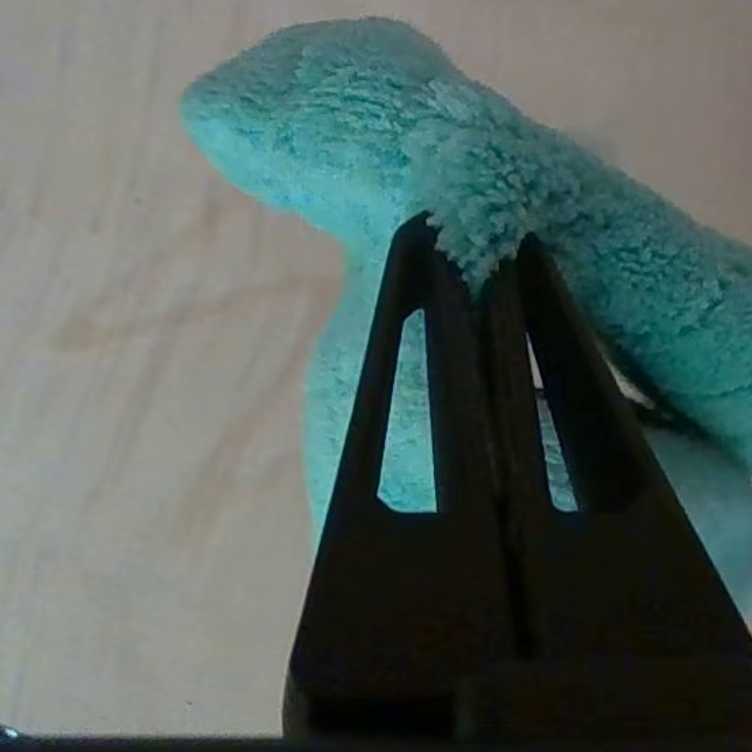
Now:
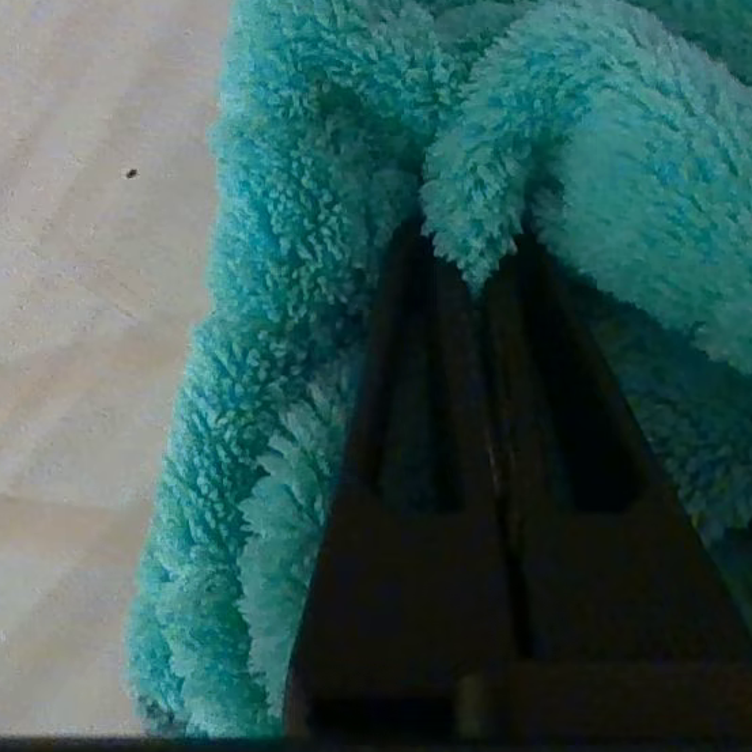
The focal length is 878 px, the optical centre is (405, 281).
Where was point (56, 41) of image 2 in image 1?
[110, 169]
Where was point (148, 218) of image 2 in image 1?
[154, 212]
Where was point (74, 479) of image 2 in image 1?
[155, 302]
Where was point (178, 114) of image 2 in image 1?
[154, 176]
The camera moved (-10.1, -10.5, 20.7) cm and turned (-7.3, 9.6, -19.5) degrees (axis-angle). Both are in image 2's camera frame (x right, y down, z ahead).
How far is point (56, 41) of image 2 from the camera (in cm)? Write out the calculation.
Same point in image 1: (110, 169)
Lens distortion: small
Corrected for the turn = (110, 169) rotated by (7.3, -9.6, 19.5) degrees = (7, -87)
Disparity in y = -87 - 41 = -128 px
Pixels from centre = -87 - 281 = -368 px
Depth = (focal length * move down - pixels from centre * move ahead) / disparity = (878 * (-10.5) - (-368) * 20.7) / (-128) = (-9219 - (-7617.6)) / (-128) = -1601.4 / (-128) = 12.5 cm
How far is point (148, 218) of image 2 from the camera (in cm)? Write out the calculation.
Same point in image 1: (154, 212)
Lens distortion: small
Corrected for the turn = (154, 212) rotated by (7.3, -9.6, 19.5) degrees = (41, -23)
Disparity in y = -23 - 218 = -241 px
Pixels from centre = -23 - 281 = -304 px
Depth = (focal length * move down - pixels from centre * move ahead) / disparity = (878 * (-10.5) - (-304) * 20.7) / (-241) = (-9219 - (-6292.8)) / (-241) = -2926.2 / (-241) = 12.1 cm
